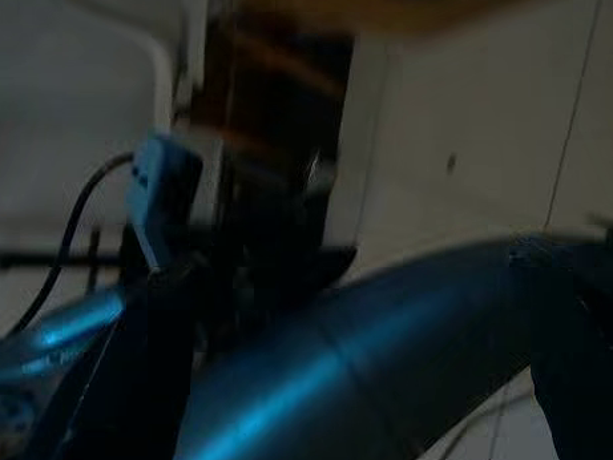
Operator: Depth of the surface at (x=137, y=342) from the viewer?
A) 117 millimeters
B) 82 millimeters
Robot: B) 82 millimeters
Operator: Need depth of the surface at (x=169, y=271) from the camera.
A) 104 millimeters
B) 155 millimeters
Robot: A) 104 millimeters
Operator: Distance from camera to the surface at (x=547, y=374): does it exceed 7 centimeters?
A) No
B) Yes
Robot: B) Yes
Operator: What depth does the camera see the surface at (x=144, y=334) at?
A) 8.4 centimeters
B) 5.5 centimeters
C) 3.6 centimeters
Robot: A) 8.4 centimeters
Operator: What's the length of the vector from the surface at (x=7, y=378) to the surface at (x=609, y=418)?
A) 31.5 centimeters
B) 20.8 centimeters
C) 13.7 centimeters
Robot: A) 31.5 centimeters
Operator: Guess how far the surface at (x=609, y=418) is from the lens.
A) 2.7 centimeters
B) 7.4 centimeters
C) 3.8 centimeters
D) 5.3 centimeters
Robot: B) 7.4 centimeters
